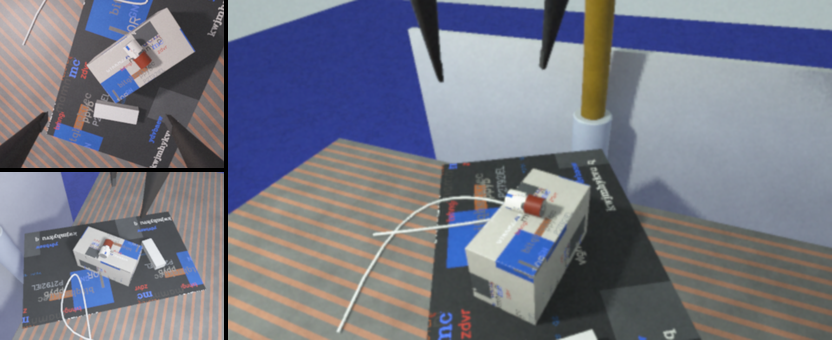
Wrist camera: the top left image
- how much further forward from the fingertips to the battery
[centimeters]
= 18.2
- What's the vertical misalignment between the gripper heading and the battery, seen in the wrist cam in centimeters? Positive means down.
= -1.4
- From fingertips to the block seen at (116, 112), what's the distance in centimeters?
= 31.2
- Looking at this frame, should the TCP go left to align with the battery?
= no
